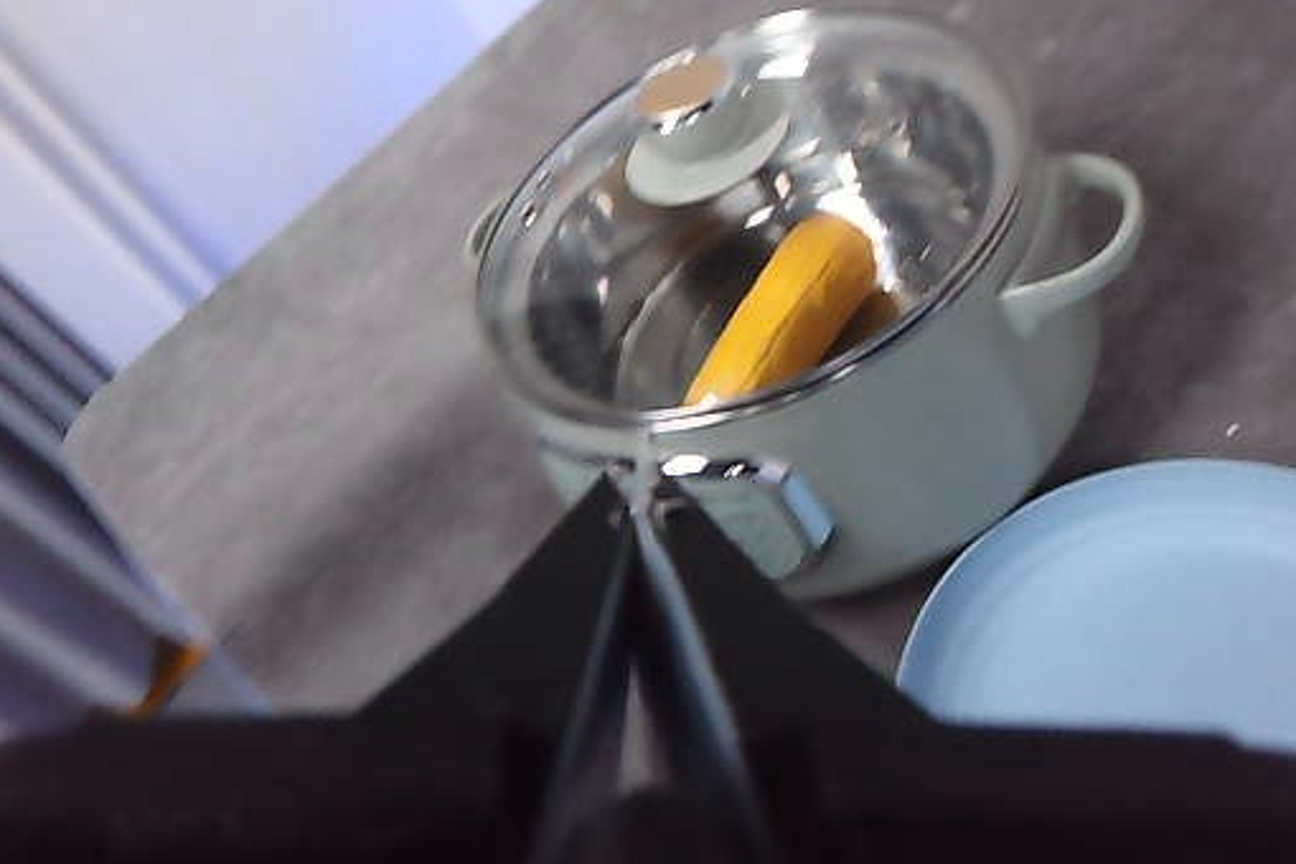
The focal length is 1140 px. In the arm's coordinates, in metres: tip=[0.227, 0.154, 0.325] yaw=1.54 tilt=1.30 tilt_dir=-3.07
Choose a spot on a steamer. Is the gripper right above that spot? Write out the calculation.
Steamer: at (923, 435)
Spot straight below the gripper: below the image
Error right in the image ~ 0.027 m
Error up in the image ~ 0.197 m
Image right, in the arm's axes = (cos(yaw), sin(yaw)) = (cos(1.54), sin(1.54)) = (0.031, 1.000)
Image up, in the arm's axes = (-sin(yaw), cos(yaw)) = (-1.000, 0.031)
Move = error right * image right + error up * image up = 0.027 * (0.031, 1.000) + 0.197 * (-1.000, 0.031) = (-0.196, 0.033) m
Target = tip + move = (0.227, 0.154) + (-0.196, 0.033) = (0.031, 0.187) m
Length of the move = sqrt((-0.196)**2 + 0.033**2) = 0.199 m
Lined up (within 0.02 m)? 0.199 >= 0.02, so no
